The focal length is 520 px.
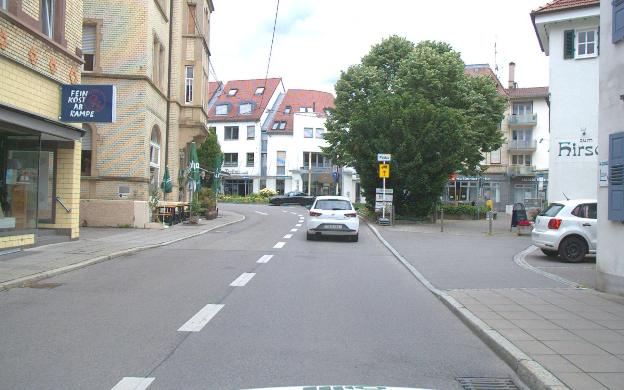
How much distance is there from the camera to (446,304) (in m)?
7.74

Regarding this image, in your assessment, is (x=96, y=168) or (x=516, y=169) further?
(x=516, y=169)

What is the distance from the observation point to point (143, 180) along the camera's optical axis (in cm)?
2036

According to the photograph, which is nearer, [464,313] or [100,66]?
[464,313]

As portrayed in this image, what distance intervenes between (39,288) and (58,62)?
730 centimetres

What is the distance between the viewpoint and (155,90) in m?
21.9

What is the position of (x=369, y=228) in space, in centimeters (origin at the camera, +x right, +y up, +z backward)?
(232, -155, -2341)

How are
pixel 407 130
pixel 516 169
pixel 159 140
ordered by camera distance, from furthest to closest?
pixel 516 169 > pixel 407 130 > pixel 159 140

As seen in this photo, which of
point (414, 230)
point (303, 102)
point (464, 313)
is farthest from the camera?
point (303, 102)

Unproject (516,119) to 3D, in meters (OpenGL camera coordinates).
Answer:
(20.84, 7.18, -54.84)

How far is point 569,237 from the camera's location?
42.1 feet

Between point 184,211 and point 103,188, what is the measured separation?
4.60 m

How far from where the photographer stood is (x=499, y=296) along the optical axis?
26.2ft

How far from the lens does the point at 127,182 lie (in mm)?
20316

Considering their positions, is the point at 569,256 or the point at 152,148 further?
the point at 152,148

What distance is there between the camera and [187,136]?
26140mm

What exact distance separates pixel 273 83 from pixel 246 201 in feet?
69.3

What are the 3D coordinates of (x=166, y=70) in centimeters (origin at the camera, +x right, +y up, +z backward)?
(-691, 531, -2402)

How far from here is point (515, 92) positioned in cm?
5904

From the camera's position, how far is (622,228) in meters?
8.29

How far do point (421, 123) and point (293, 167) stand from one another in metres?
37.6

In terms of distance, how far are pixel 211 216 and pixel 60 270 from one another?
17.5m

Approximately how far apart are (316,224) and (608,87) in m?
9.66
